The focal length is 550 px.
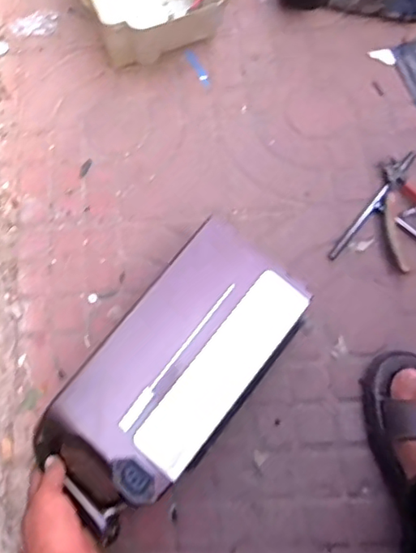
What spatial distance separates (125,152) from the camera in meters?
0.768

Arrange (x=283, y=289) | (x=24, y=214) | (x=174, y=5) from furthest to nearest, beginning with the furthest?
(x=174, y=5)
(x=24, y=214)
(x=283, y=289)

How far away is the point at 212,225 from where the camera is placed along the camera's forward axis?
2.124ft

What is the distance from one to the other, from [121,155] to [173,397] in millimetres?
344

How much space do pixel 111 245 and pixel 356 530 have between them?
435 millimetres

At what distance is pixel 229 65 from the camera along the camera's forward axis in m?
0.821

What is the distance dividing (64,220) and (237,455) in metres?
0.368

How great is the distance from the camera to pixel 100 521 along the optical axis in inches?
24.07

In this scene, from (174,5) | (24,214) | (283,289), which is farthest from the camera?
(174,5)

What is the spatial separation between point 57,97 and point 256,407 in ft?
1.682

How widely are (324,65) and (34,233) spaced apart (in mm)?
494

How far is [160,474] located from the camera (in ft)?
1.961

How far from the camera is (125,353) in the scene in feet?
2.041

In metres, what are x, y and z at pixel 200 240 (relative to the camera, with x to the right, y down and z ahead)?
(-0.010, -0.045, 0.646)

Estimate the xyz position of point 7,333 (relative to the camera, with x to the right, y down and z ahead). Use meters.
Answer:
(-0.260, 0.074, 0.701)

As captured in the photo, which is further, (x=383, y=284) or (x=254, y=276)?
(x=383, y=284)

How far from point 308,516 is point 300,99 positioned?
0.538 meters

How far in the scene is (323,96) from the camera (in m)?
0.813

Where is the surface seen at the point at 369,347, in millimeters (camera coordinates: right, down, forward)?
(197, 83, 761)

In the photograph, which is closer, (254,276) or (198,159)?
(254,276)

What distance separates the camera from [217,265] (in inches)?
25.54

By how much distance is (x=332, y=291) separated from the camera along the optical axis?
76.4cm

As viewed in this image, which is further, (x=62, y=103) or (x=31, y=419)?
(x=62, y=103)
